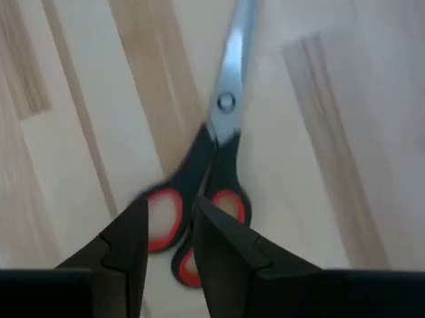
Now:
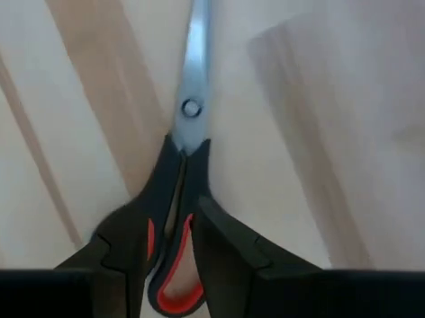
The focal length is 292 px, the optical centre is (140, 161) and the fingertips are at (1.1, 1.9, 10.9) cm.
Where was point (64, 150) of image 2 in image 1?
[111, 131]
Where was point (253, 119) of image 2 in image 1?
[282, 119]
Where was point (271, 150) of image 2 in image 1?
[296, 147]
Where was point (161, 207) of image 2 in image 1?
[190, 188]
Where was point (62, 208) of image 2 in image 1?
[104, 182]
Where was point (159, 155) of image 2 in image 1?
[194, 141]
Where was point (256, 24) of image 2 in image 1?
[292, 31]
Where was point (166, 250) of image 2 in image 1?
[190, 228]
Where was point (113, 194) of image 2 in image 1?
[150, 173]
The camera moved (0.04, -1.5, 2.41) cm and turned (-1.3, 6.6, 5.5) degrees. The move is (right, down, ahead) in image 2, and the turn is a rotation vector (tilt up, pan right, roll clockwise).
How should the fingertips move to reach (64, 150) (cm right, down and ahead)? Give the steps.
Match in image 1: (111, 131)
Lens distortion: small
Without the rotation = (111, 131) rotated by (1.3, -6.6, -5.5) degrees = (73, 128)
Disparity in y = 128 - 150 = -22 px
Pixels from centre = 128 - 161 = -33 px
Depth = (focal length · move down - pixels from centre · move ahead) / disparity = (292 · (-1.5) - (-33) · 2.41) / (-22) = (-438 - (-79.53)) / (-22) = -358.47 / (-22) = 16.3 cm
Right of the camera = (x - centre x) · depth / focal length = (64 - 140) · 16.3 / 292 = -4.2 cm
Down from the camera = (y - centre y) · depth / focal length = (150 - 161) · 16.3 / 292 = -0.6 cm
From the fingertips = (right, down, depth) - fingertips = (-4.2, -0.6, 16.3) - (1.1, 1.9, 10.9) = (-5.3, -2.5, 5.4) cm
If I closed now, would that point be between the fingertips? no
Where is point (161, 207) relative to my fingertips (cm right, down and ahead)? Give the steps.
Match in image 1: (190, 188)
Lens distortion: small
Without the rotation = (190, 188) rotated by (1.3, -6.6, -5.5) degrees = (158, 178)
Disparity in y = 178 - 207 = -29 px
Pixels from centre = 178 - 161 = 17 px
Depth = (focal length · move down - pixels from centre · move ahead) / disparity = (292 · (-1.5) - 17 · 2.41) / (-29) = (-438 - 40.97) / (-29) = -478.97 / (-29) = 16.5 cm
Right of the camera = (x - centre x) · depth / focal length = (161 - 140) · 16.5 / 292 = 1.2 cm
Down from the camera = (y - centre y) · depth / focal length = (207 - 161) · 16.5 / 292 = 2.6 cm
From the fingertips = (right, down, depth) - fingertips = (1.2, 2.6, 16.5) - (1.1, 1.9, 10.9) = (0.1, 0.7, 5.6) cm
If I closed now, would that point be between the fingertips? no
